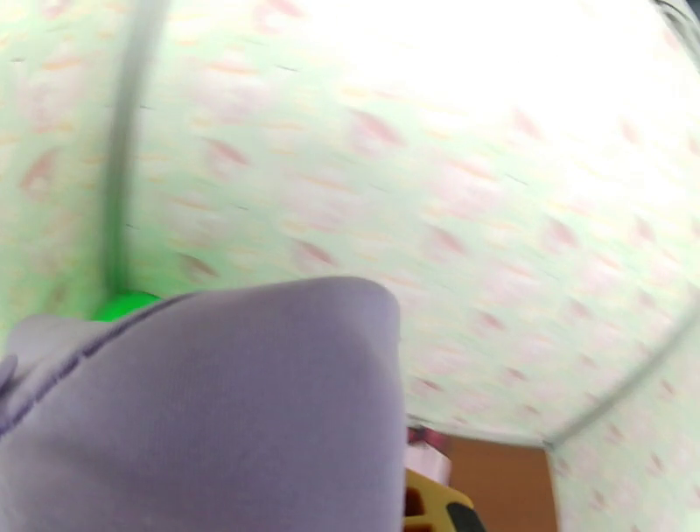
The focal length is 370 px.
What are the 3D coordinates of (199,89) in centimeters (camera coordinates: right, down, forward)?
(-16.1, -22.5, 38.1)

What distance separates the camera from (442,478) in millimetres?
630

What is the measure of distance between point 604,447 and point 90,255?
1222 millimetres

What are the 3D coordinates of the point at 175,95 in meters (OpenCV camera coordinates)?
(-0.194, -0.223, 0.385)

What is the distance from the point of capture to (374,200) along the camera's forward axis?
0.47 m

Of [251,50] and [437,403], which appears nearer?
[251,50]

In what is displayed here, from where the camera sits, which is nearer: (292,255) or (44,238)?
(44,238)

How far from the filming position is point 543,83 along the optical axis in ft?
1.12

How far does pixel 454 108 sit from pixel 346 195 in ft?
0.59

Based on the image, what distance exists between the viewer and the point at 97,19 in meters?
0.24

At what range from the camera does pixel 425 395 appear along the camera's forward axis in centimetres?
74.0

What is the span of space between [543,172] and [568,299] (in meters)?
0.27

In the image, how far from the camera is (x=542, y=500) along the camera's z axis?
2.248ft

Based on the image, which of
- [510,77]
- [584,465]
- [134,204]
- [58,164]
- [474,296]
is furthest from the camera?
[584,465]

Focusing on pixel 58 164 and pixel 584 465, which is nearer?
pixel 58 164

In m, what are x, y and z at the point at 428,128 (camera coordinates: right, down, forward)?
(0.114, -0.175, 0.402)

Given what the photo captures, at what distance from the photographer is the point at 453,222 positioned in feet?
1.58

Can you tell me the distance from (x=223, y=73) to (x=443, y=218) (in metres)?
0.34

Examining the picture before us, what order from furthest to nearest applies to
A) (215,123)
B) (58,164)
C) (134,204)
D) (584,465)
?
(584,465)
(134,204)
(215,123)
(58,164)

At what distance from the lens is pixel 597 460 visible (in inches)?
26.99

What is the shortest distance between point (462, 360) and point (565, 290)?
24.1 centimetres

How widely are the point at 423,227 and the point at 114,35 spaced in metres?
0.47

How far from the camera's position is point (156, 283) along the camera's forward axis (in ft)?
1.92
